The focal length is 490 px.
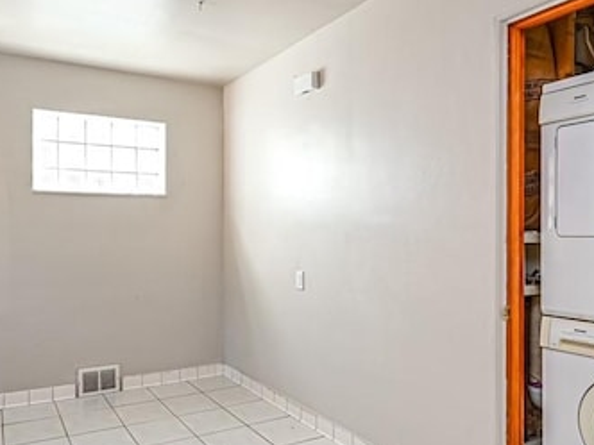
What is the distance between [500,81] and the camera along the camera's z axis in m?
2.20

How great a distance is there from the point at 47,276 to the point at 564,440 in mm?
3167

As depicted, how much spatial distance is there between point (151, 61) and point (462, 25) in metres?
2.16

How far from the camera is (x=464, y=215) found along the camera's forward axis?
228 cm

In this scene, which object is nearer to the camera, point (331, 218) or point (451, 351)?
point (451, 351)

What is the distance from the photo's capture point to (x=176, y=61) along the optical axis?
3558mm

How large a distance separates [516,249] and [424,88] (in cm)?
86

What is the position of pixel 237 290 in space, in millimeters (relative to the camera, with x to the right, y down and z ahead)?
(-518, 572, 3994)

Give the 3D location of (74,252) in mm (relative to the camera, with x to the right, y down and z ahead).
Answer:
(-1688, 230, 3454)

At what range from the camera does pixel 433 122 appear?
243 cm

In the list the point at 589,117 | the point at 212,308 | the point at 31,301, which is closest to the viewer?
the point at 589,117

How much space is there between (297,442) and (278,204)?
1.59 metres

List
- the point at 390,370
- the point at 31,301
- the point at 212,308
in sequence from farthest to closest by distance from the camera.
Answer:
the point at 212,308
the point at 31,301
the point at 390,370

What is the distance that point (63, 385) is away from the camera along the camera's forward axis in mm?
3331

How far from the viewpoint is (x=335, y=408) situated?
9.64 ft

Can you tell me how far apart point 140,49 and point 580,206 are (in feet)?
8.83

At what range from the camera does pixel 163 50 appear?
3342 millimetres

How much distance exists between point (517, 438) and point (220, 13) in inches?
102

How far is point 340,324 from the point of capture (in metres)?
2.94

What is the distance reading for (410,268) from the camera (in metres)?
2.52

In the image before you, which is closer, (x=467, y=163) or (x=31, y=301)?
(x=467, y=163)

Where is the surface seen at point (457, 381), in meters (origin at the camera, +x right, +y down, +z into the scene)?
(0.69, 0.72, 2.28)

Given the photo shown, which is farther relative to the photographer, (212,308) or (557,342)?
(212,308)
